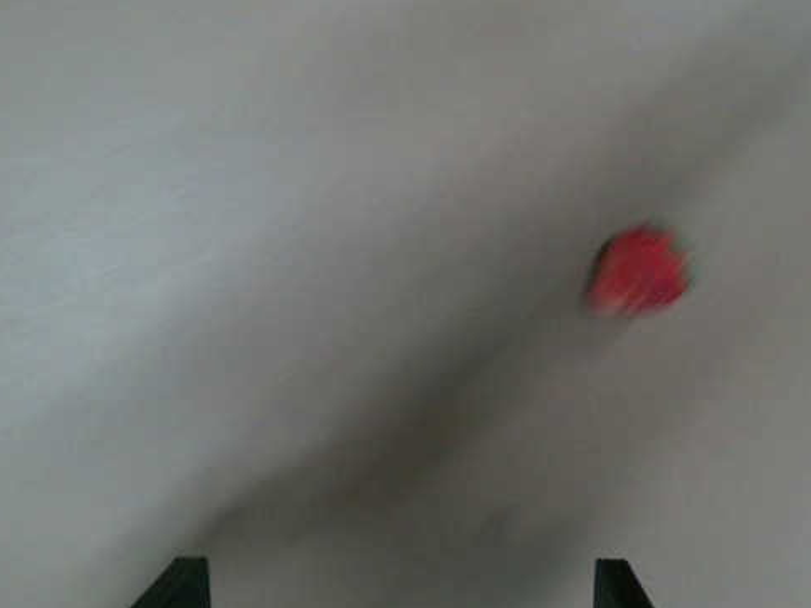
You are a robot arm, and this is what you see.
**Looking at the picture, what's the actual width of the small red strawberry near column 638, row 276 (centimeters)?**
Somewhere near 4 centimeters.

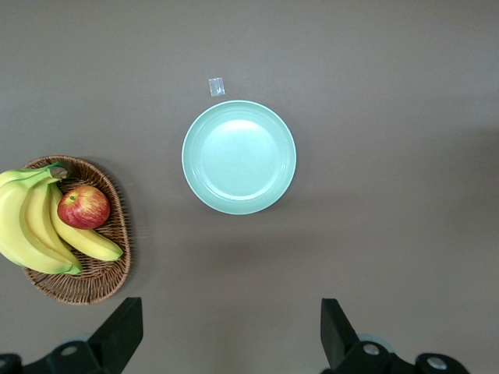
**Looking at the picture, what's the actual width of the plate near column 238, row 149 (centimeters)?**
Somewhere near 20 centimeters.

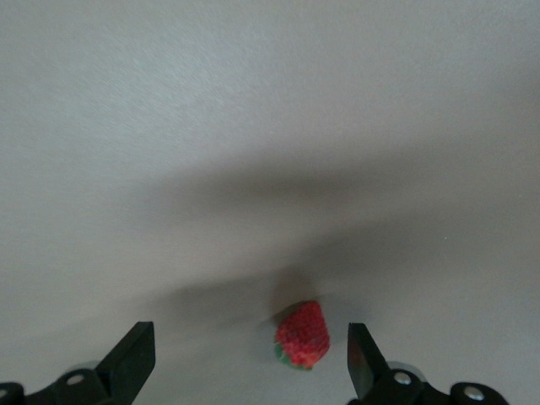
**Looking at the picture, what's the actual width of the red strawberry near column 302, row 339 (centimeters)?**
Somewhere near 3 centimeters.

